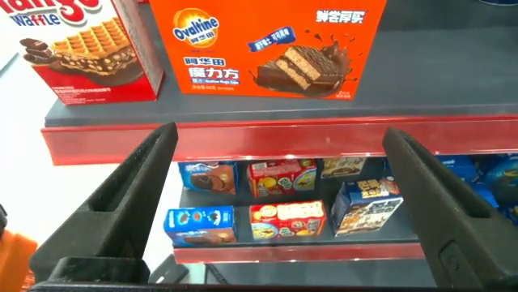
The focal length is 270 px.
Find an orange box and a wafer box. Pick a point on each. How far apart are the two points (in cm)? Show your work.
Orange box: pixel (265, 48), depth ~ 21.8 cm
Wafer box: pixel (85, 41), depth ~ 21.2 cm
Offset in the image plane ~ 14.5 cm
Depth offset = 21.8 - 21.2 = 0.6 cm
Total distance = sqrt(offset in the image plane**2 + depth offset**2) = sqrt(14.5**2 + 0.6**2) = 14.5 cm
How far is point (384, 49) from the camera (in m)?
0.309
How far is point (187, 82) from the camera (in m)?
0.259
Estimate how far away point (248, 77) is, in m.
0.245
